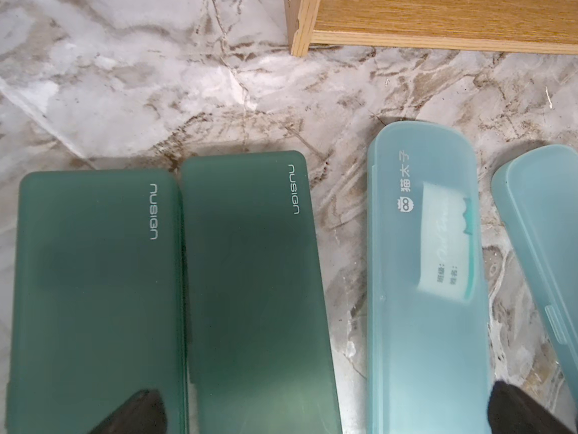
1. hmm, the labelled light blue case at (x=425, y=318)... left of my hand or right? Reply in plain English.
From the hand's current position, the labelled light blue case at (x=425, y=318) is to the right.
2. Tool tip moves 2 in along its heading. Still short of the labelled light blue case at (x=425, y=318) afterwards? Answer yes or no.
yes
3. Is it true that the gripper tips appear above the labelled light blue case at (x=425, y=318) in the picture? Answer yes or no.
No.
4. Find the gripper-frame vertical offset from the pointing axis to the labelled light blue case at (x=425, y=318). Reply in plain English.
The up/down offset of the labelled light blue case at (x=425, y=318) from the tool axis, in gripper coordinates, is 2.2 in down.
